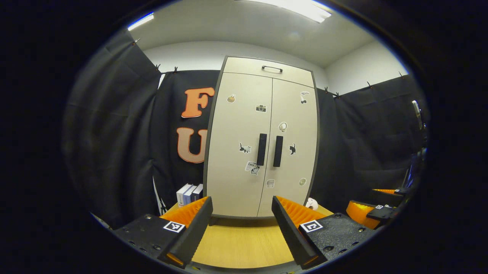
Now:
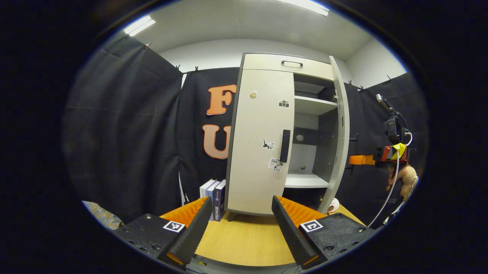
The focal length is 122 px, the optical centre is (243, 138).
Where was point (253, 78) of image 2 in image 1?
[233, 82]
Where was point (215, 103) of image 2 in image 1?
[191, 106]
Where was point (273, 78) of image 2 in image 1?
[252, 82]
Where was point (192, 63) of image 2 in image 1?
[172, 63]
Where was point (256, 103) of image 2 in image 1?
[234, 107]
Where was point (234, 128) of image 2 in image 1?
[210, 131]
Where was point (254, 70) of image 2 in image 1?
[234, 73]
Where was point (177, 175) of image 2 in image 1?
[151, 179]
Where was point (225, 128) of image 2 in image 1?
[200, 132]
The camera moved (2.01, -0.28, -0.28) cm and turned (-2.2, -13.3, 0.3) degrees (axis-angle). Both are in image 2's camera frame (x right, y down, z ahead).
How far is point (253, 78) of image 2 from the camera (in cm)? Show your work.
In image 1: (233, 82)
Lens distortion: too large to triangulate
Estimated depth ≈ 52.6 cm
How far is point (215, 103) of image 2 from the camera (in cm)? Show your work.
In image 1: (191, 106)
Lens distortion: too large to triangulate
Estimated depth ≈ 101.4 cm
